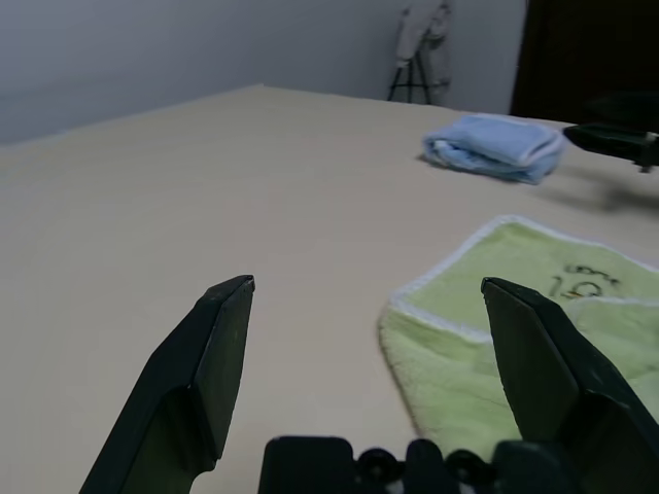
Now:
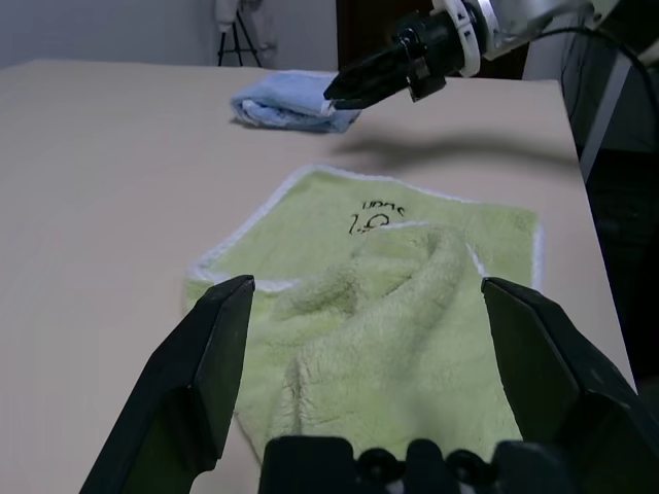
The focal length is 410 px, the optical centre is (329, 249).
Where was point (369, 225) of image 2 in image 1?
[575, 292]
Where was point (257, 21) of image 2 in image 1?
[435, 58]
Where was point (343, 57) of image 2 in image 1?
[517, 98]
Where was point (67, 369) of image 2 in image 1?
[280, 370]
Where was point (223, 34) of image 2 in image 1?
[400, 69]
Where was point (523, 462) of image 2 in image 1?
on the gripper
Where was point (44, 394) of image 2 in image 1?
[262, 387]
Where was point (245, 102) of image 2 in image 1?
[437, 142]
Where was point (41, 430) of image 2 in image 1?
[261, 420]
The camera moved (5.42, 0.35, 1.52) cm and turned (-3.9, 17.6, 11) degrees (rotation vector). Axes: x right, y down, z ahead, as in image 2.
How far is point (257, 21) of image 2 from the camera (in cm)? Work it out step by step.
Same point in image 1: (435, 58)
Lens distortion: small
Without the rotation = (435, 58) rotated by (3.9, -17.6, -11) degrees = (267, 22)
Shift in x = 267 - 257 = 10 px
Pixels from centre = 267 - 329 = -62 px
Depth = (focal length × move right - pixels from centre × move ahead) / shift = (410 × 5.42 - (-62) × 1.52) / 10 = (2222.2 - (-94.24)) / 10 = 2316.44 / 10 = 231.6 cm
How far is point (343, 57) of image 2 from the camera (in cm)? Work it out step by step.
Same point in image 1: (517, 98)
Lens distortion: small
Without the rotation = (517, 98) rotated by (3.9, -17.6, -11) degrees = (351, 58)
Shift in x = 351 - 343 = 8 px, too small to triangulate
Estimated depth ≈ 228.3 cm
